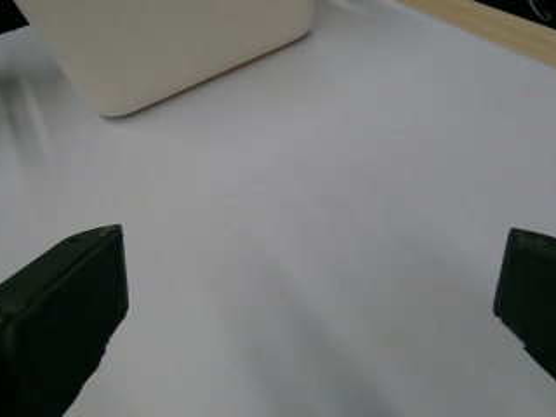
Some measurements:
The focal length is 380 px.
**Question:** camera to the bin located at 165,44 distance pls
**Answer:** 30.7 centimeters

**Question:** What's the straight distance from the spot at pixel 165,384 over to the spot at pixel 436,21?
**Answer:** 40.9 centimeters

**Question:** closer one? the spot at pixel 185,230 / the spot at pixel 485,66
**Answer:** the spot at pixel 185,230

**Question:** How far is the spot at pixel 240,251 from where the picture was taken?
**Answer:** 24.0 centimeters

